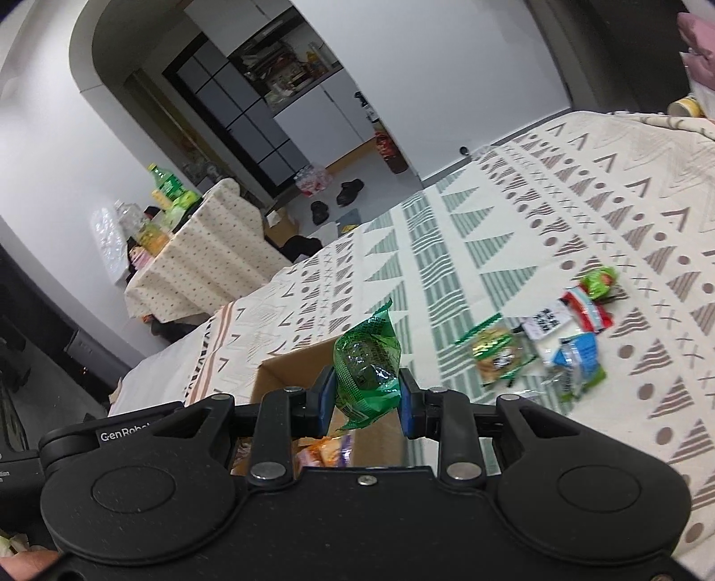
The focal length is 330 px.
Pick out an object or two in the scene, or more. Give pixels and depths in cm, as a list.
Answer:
- green packet (367, 371): 13.5 cm

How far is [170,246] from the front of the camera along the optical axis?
0.854 m

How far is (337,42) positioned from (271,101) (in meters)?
1.578

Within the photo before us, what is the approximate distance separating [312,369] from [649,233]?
0.432 metres

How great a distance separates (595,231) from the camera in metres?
0.339

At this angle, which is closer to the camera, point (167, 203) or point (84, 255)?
point (167, 203)

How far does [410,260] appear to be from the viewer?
539mm

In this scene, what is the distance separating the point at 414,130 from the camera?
4.602 ft

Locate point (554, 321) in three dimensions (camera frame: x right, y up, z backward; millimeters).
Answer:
(179, -26, -280)

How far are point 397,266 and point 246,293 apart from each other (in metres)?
0.636

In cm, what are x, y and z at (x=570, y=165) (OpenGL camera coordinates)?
(32.3, 20.3, -42.7)

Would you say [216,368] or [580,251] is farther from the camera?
[216,368]

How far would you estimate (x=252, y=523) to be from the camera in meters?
0.042

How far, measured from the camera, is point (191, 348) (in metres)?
0.866

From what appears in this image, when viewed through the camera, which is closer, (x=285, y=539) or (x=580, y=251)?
(x=285, y=539)

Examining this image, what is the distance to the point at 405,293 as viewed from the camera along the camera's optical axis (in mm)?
495

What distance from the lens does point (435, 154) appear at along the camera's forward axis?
1.487m

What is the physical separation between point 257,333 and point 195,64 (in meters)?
3.190
